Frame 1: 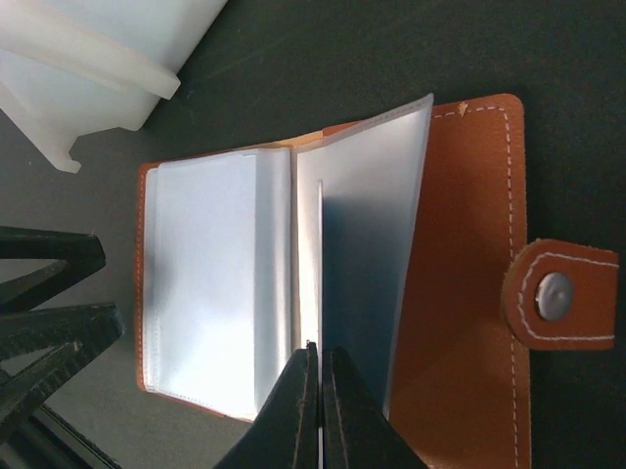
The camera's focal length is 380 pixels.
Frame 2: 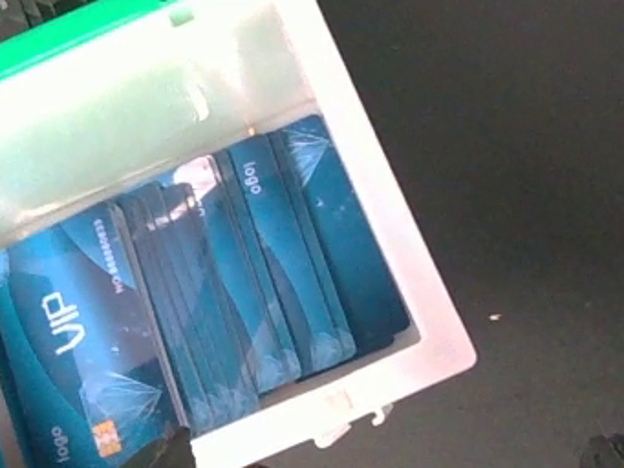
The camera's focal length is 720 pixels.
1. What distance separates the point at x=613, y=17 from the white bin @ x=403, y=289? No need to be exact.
Roughly 15 cm
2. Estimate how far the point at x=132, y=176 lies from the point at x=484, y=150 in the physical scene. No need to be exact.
Roughly 13 cm
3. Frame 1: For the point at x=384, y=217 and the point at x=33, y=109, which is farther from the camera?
The point at x=33, y=109
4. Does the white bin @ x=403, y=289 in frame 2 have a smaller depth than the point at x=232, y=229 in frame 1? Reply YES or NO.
NO
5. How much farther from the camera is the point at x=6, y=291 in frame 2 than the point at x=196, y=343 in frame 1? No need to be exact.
10 cm
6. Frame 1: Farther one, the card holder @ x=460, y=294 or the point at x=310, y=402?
The card holder @ x=460, y=294
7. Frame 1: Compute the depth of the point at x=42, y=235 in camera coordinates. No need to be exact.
Roughly 15 cm
